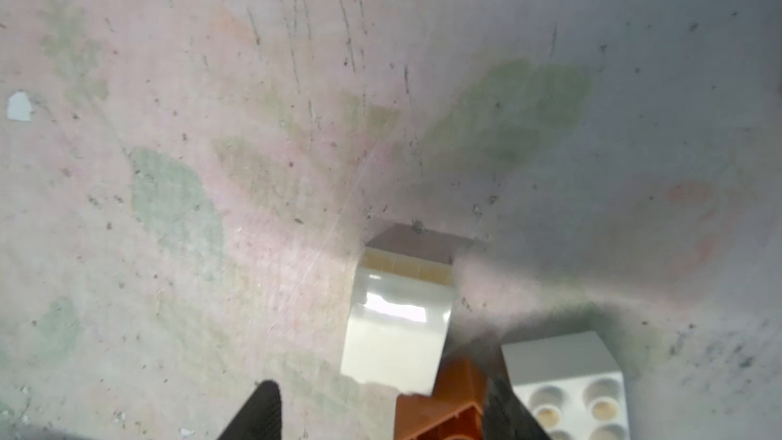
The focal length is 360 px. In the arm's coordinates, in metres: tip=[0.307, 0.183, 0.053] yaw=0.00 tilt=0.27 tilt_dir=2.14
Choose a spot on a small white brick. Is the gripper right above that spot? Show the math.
Small white brick: pixel (396, 333)
Where the gripper would land: (382, 339)
Error right in the image ≈ 0.004 m
Error up in the image ≈ 0.003 m
Image right, in the arm's axes = (cos(yaw), sin(yaw)) = (cos(0.00), sin(0.00)) = (1.000, 0.000)
Image up, in the arm's axes = (-sin(yaw), cos(yaw)) = (0.000, 1.000)
Move = error right × image right + error up × image up = 0.004 × (1.000, 0.000) + 0.003 × (0.000, 1.000) = (0.004, 0.003) m
New position = tip + move = (0.307, 0.183) + (0.004, 0.003) = (0.311, 0.186) m
Length of the move = √(0.004² + 0.003²) = 0.005 m
Lined up (within 0.02 m)? 0.005 < 0.02, so yes
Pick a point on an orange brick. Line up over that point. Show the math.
Orange brick: pixel (443, 434)
Where the gripper would land: (382, 339)
Error right in the image ≈ 0.020 m
Error up in the image ≈ -0.026 m
Image right, in the arm's axes = (cos(yaw), sin(yaw)) = (cos(0.00), sin(0.00)) = (1.000, 0.000)
Image up, in the arm's axes = (-sin(yaw), cos(yaw)) = (0.000, 1.000)
Move = error right × image right + error up × image up = 0.020 × (1.000, 0.000) + (-0.026) × (0.000, 1.000) = (0.020, -0.026) m
New position = tip + move = (0.307, 0.183) + (0.020, -0.026) = (0.327, 0.157) m
Length of the move = √(0.020² + (-0.026)²) = 0.033 m
Lined up already (within 0.02 m)? 0.033 ≥ 0.02, so no
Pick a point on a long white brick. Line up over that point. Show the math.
Long white brick: pixel (577, 405)
Where the gripper would land: (382, 339)
Error right in the image ≈ 0.060 m
Error up in the image ≈ -0.014 m
Image right, in the arm's axes = (cos(yaw), sin(yaw)) = (cos(0.00), sin(0.00)) = (1.000, 0.000)
Image up, in the arm's axes = (-sin(yaw), cos(yaw)) = (0.000, 1.000)
Move = error right × image right + error up × image up = 0.060 × (1.000, 0.000) + (-0.014) × (0.000, 1.000) = (0.060, -0.014) m
New position = tip + move = (0.307, 0.183) + (0.060, -0.014) = (0.367, 0.169) m
Length of the move = √(0.060² + (-0.014)²) = 0.062 m
Lined up already (within 0.02 m)? 0.062 ≥ 0.02, so no
